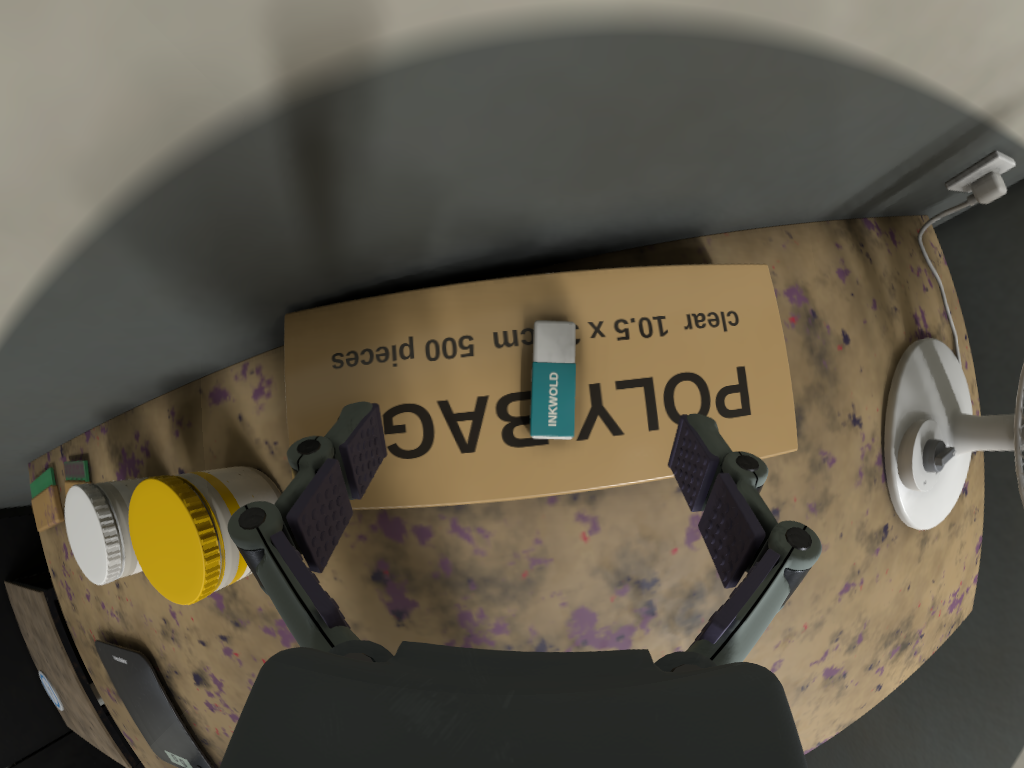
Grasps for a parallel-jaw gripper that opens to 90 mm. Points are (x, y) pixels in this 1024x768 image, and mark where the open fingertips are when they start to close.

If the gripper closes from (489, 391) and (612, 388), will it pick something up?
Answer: Yes

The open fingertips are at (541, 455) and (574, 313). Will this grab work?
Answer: Yes

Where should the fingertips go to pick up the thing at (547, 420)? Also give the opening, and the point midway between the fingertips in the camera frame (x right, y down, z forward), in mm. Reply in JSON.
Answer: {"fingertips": [[510, 378], [592, 381]], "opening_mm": 44, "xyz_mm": [21, -2, 211]}

